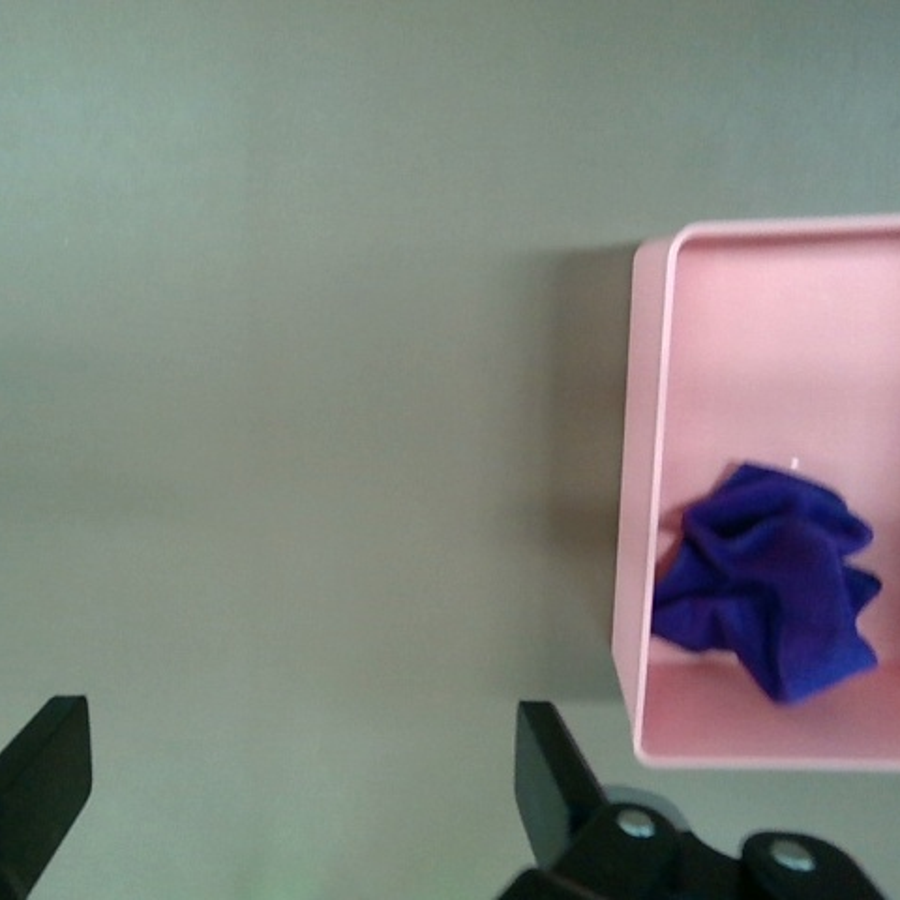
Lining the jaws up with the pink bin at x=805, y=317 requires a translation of 29.7 centimetres to the right and 11.1 centimetres up.
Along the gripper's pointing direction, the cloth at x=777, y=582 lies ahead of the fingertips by 29.6 centimetres.
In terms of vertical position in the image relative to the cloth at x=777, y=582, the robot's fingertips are further down.
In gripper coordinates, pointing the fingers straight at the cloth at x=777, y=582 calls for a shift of 28.5 centimetres to the right and 5.9 centimetres down.
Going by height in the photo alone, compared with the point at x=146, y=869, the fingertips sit higher.
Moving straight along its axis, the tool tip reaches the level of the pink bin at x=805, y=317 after 30.5 centimetres.
